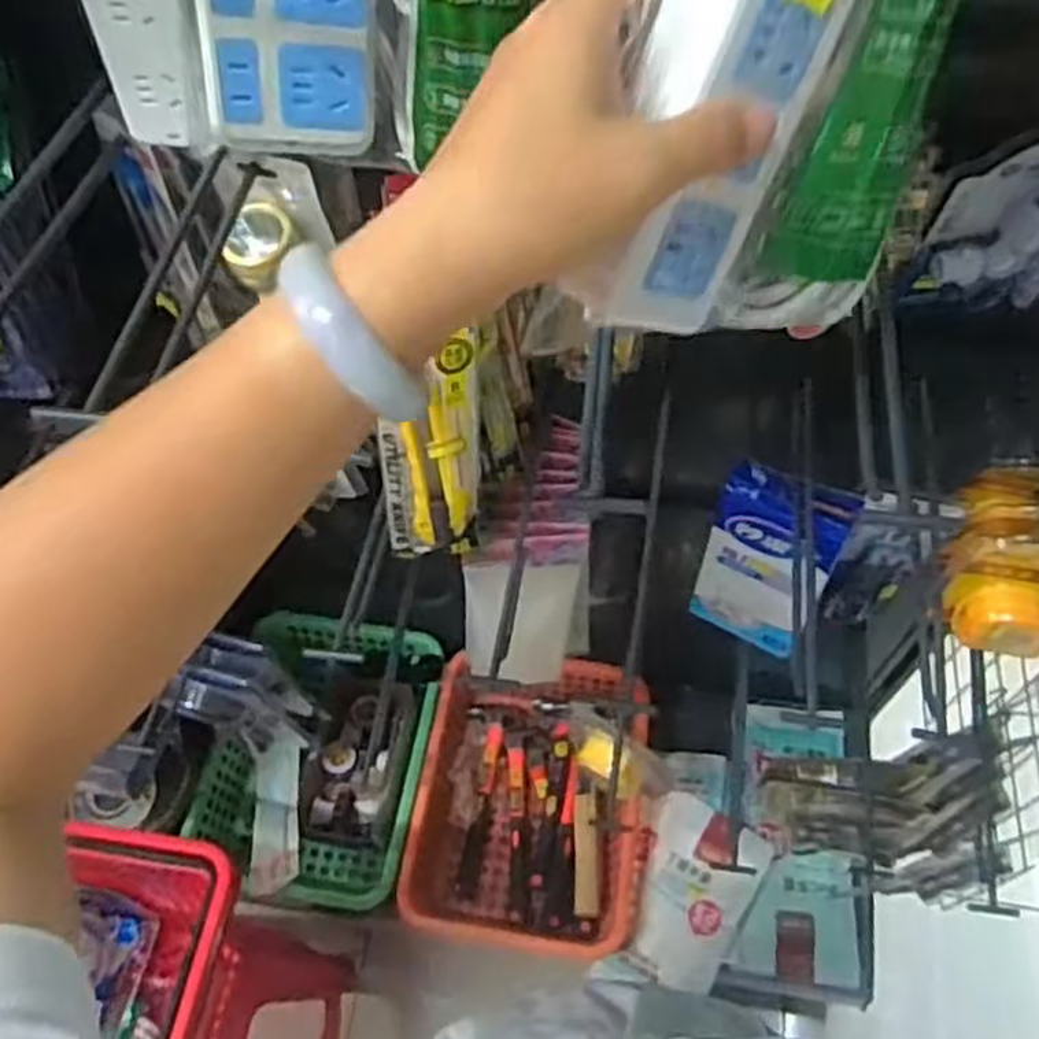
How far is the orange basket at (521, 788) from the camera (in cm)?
125.4
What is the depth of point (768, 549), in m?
0.771
